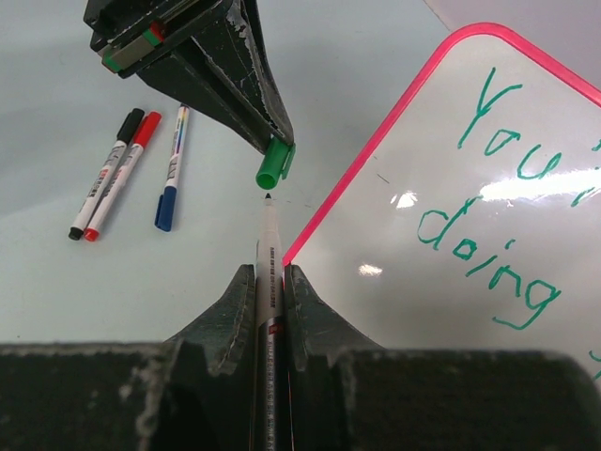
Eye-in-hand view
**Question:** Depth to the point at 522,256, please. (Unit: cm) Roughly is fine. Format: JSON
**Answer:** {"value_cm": 24}

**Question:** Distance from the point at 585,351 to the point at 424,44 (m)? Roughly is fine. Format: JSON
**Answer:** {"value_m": 0.48}

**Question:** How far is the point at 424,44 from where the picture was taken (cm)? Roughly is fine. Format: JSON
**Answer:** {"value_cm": 60}

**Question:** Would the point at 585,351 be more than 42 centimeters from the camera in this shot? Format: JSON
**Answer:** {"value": false}

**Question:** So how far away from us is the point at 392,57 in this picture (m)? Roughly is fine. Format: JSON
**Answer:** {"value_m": 0.56}

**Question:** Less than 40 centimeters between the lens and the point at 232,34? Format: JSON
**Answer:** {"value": true}

